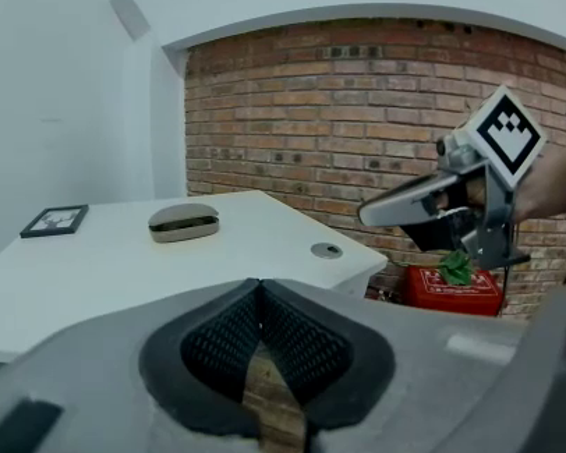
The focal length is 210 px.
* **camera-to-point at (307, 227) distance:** 56.2 centimeters.
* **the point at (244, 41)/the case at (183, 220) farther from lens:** The point at (244, 41).
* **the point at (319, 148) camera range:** 75.8 centimeters.
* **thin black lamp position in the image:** Not in view.
